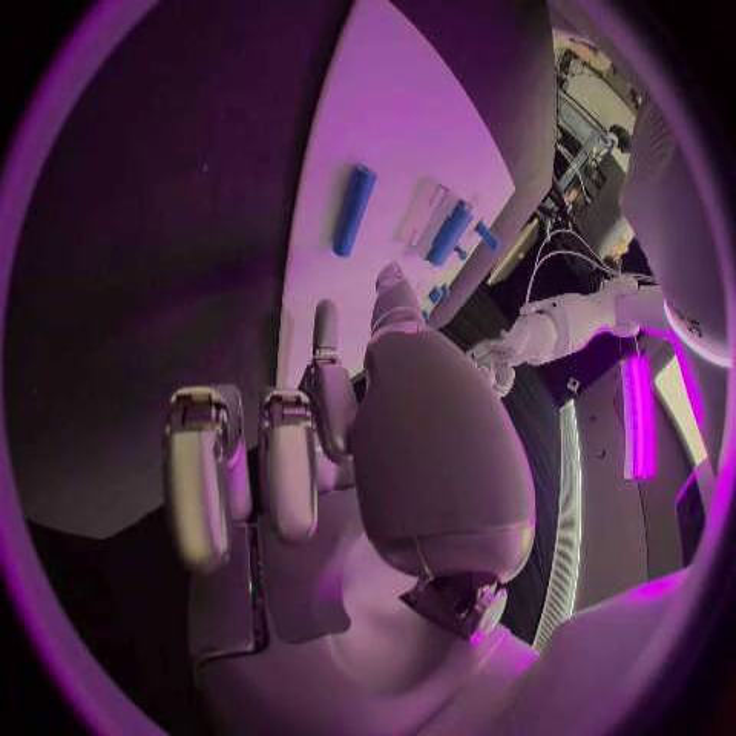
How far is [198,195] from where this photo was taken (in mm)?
64

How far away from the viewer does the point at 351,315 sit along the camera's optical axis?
230mm

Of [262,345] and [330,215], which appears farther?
[262,345]

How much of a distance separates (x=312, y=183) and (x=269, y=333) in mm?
104

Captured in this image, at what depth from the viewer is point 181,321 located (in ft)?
0.32

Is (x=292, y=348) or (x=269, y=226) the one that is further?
(x=292, y=348)

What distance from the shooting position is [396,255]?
0.20 meters

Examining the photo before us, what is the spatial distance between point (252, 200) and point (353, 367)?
301mm

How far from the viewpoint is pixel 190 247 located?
0.08 metres

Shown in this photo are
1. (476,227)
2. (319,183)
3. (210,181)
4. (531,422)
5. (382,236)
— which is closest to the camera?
(210,181)

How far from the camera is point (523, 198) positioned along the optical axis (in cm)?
32.6

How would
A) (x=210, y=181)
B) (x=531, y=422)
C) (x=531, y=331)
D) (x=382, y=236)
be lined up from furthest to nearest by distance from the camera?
(x=531, y=422) → (x=531, y=331) → (x=382, y=236) → (x=210, y=181)

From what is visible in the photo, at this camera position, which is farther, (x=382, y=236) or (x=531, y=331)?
(x=531, y=331)

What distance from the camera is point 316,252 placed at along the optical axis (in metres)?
0.13

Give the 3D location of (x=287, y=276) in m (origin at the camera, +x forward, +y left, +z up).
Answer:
(0.133, 0.052, 0.051)

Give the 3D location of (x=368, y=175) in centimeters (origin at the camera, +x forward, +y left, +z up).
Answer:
(9.7, -0.3, 8.6)

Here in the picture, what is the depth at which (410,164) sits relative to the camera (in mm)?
123

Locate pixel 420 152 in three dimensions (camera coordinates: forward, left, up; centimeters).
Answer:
(11.9, -4.3, 12.8)

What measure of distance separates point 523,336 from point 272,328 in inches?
18.49

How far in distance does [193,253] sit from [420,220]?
17.4 cm

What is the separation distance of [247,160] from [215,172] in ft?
0.05

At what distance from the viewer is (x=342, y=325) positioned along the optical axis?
0.23 m
